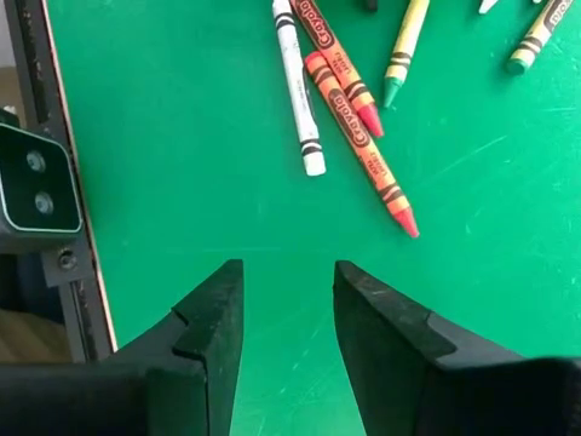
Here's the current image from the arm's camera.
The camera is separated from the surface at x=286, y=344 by 0.169 metres.
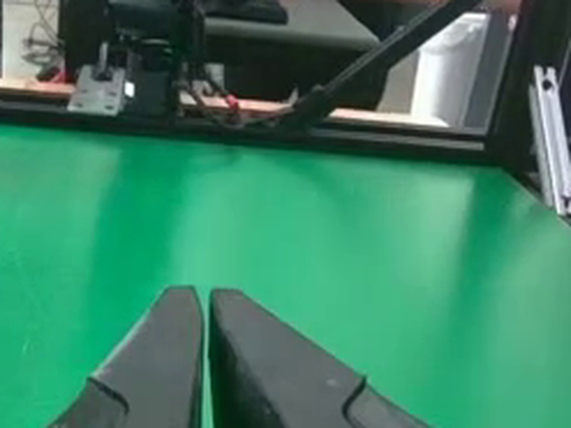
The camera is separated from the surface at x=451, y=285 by 0.532 metres.
